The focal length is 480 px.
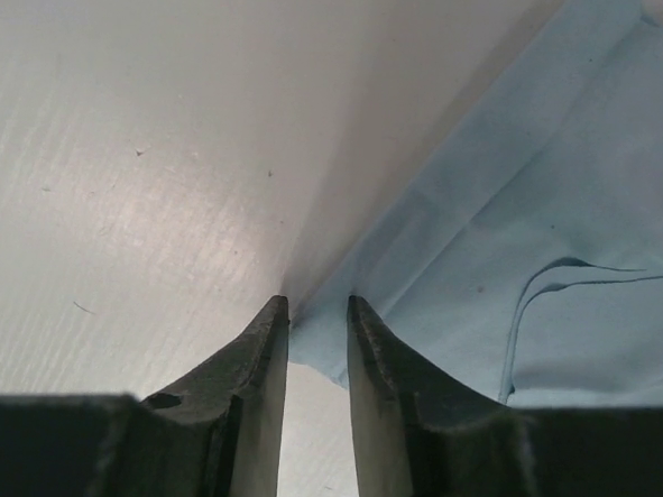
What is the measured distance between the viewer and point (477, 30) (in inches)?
4.78

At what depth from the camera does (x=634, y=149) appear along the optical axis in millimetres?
131

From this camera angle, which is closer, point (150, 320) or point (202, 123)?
point (202, 123)

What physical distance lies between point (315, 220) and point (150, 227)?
4.9cm

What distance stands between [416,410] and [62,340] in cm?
13.7

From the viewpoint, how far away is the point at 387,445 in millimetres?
74

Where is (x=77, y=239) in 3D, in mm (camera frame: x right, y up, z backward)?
(-77, 3, -145)

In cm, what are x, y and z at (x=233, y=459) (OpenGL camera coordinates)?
(-1.3, -2.8, -6.3)

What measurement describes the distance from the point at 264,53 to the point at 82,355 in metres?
0.115

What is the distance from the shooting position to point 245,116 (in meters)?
0.130

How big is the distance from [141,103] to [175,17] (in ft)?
0.080

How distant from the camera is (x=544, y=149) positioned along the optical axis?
0.132 m

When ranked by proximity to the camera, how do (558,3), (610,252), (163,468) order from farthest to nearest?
(610,252), (558,3), (163,468)

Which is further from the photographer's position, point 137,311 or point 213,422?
point 137,311

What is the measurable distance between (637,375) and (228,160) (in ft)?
0.477

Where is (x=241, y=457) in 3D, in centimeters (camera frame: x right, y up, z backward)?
(-1.3, -3.0, -6.8)

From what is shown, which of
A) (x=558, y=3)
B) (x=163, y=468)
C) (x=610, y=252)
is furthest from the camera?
(x=610, y=252)

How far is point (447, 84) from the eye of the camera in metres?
0.126

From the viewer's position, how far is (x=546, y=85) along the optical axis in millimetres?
126

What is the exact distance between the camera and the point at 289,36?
12.3 centimetres

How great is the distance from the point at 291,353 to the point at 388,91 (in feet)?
0.283

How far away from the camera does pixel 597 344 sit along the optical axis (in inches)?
6.00

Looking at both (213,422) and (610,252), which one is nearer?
(213,422)
